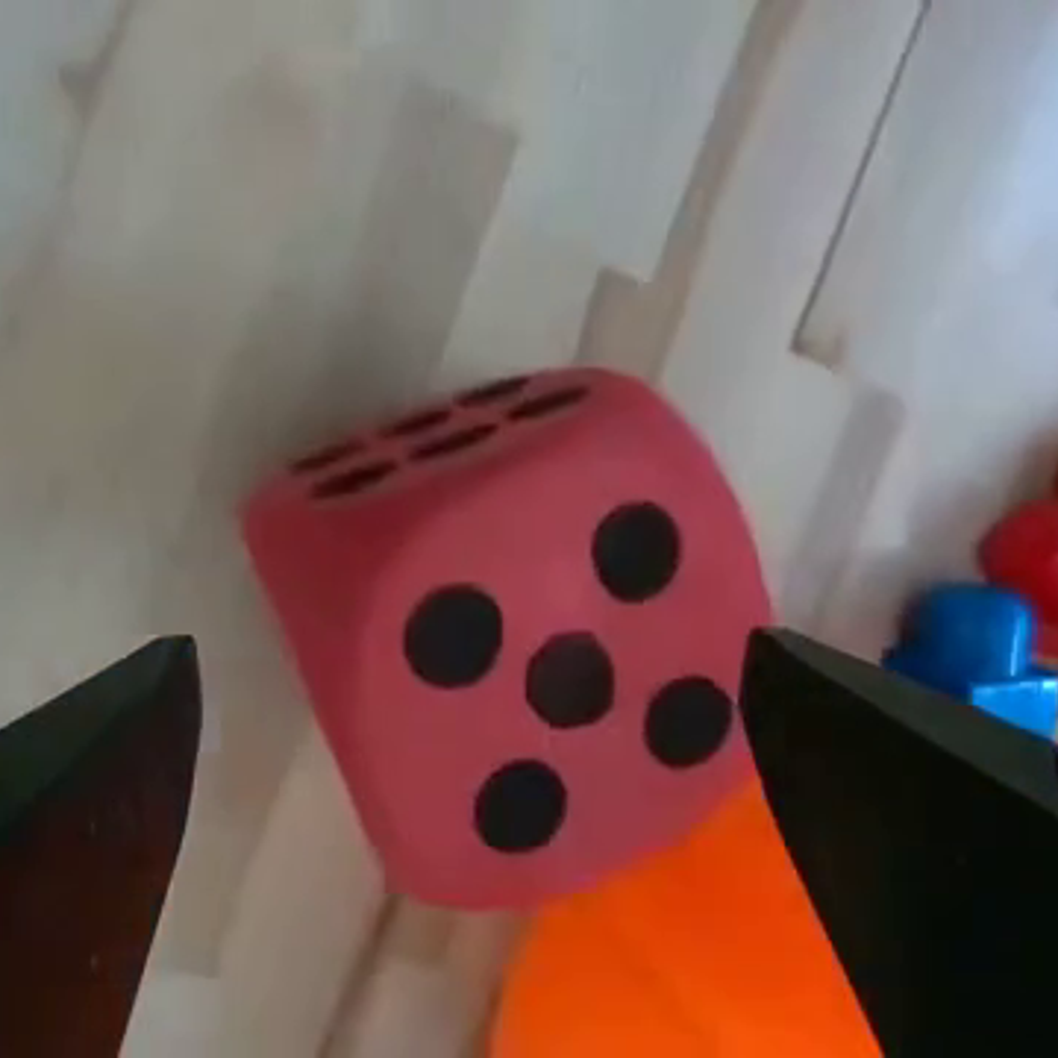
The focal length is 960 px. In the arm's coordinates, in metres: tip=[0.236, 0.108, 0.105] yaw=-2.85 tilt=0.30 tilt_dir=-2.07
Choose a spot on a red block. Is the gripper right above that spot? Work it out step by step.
Red block: pixel (509, 568)
Spot straight below the gripper: (417, 609)
Gap right in the picture ≈ 0.015 m
Gap up in the picture ≈ 0.006 m
Picture right, in the arm's axes = (cos(yaw), sin(yaw)) = (cos(-2.85), sin(-2.85)) = (-0.958, -0.287)
Picture up, in the arm's axes = (-sin(yaw), cos(yaw)) = (0.287, -0.958)
Move = gap right × picture right + gap up × picture up = 0.015 × (-0.958, -0.287) + 0.006 × (0.287, -0.958) = (-0.013, -0.010) m
New position = tip + move = (0.236, 0.108) + (-0.013, -0.010) = (0.223, 0.098) m
Length of the move = √((-0.013)² + (-0.010)²) = 0.016 m
Lined up (within 0.02 m)? 0.016 < 0.02, so yes
